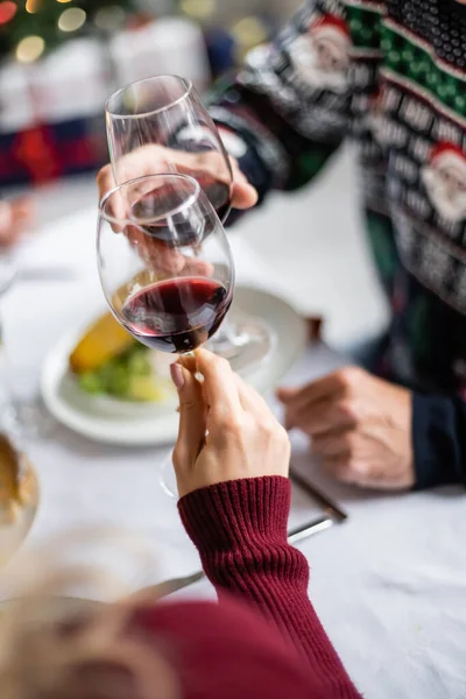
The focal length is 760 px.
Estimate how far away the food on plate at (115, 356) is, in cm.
94.7
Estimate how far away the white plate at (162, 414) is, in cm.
90.1
